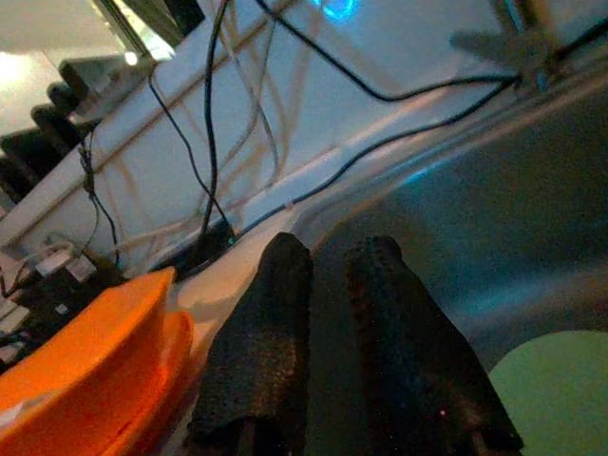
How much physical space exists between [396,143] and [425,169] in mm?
87

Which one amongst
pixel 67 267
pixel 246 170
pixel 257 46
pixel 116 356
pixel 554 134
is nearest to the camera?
pixel 116 356

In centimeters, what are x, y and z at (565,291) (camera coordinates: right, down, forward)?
(23.2, 5.9, 33.2)

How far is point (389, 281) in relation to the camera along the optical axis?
0.258 feet

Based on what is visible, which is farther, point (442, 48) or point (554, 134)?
point (442, 48)

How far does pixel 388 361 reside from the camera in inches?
2.55

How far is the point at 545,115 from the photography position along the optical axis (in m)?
0.300

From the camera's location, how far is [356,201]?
1.221 ft

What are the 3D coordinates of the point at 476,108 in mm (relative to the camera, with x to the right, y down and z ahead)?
(175, -117, 380)

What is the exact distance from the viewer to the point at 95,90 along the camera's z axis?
18.00 inches

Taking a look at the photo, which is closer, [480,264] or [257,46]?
[480,264]

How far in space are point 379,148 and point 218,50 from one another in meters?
0.215

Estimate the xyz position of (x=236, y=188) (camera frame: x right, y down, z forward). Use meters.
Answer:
(-0.097, -0.051, 0.539)

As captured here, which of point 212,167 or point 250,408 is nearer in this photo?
point 250,408

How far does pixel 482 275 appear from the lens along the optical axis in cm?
36.2

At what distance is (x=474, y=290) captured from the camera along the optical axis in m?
0.365

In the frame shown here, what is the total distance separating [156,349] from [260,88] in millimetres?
320

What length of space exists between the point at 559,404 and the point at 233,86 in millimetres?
440

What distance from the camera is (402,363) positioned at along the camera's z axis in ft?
0.203

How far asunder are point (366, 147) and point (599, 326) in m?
0.279

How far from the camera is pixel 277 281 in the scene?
80 millimetres

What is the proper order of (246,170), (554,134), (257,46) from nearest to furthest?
(554,134)
(257,46)
(246,170)

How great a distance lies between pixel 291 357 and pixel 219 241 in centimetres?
47.3
